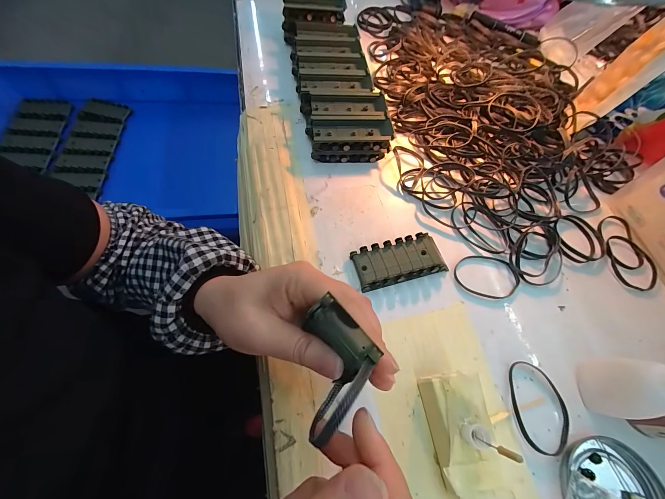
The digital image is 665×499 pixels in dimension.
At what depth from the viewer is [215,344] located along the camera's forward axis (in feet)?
0.797

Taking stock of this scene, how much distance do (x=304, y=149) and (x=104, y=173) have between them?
0.411 m

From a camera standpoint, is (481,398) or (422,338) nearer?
(481,398)

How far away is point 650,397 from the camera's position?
20.8cm

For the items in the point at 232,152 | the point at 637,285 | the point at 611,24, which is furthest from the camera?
the point at 232,152

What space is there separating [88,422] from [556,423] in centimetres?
40.2

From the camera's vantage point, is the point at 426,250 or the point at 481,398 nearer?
the point at 481,398

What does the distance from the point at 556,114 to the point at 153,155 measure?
0.791 m

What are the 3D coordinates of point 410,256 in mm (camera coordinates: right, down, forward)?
(80, 7, 290)

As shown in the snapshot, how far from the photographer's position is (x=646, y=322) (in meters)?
0.291

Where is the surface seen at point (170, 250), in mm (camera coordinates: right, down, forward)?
(-136, 0, 237)

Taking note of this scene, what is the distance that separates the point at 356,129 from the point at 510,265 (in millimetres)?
235

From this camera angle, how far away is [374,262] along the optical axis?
0.284 m

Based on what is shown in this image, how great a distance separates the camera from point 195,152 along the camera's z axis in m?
0.693

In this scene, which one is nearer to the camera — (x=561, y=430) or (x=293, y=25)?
(x=561, y=430)

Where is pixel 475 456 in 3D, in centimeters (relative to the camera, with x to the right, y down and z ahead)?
(9.9, 14.4, 19.7)

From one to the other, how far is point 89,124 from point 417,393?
0.727 m

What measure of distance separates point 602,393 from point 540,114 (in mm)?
326

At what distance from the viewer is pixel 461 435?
20.1 centimetres

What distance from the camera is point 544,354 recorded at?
0.873 feet

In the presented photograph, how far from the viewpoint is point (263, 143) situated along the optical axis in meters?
0.351

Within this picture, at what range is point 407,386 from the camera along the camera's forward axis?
242 mm

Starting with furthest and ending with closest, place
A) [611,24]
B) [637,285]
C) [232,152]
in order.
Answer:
1. [232,152]
2. [611,24]
3. [637,285]
